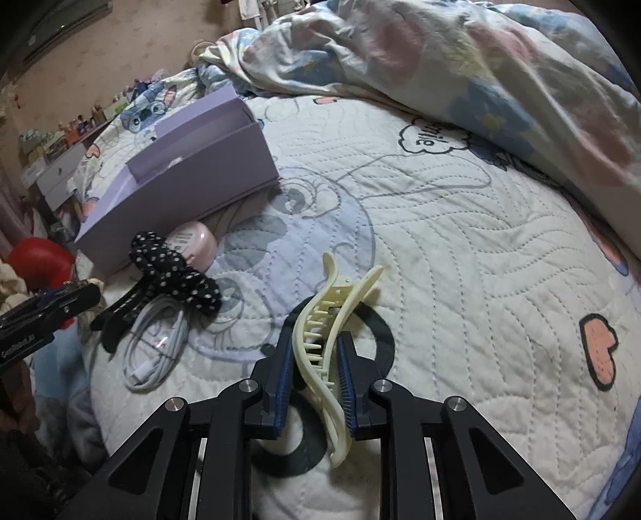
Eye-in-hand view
Depth-wise, the surface at (462, 210) exceeds the surface at (458, 381) by 6.6 centimeters.
Between the surface at (176, 130) and the pink round case seen at (196, 242), the distance is 27.0 centimeters.
Measured point to point, the surface at (458, 381) and the black polka-dot bow clip seen at (176, 272) are 17.8 centimeters apart.
The distance separating the surface at (246, 75) and the surface at (462, 210) is roughly 69.0 centimeters.
Looking at the black polka-dot bow clip seen at (176, 272) and the pink round case seen at (196, 242), the one further back is the pink round case.
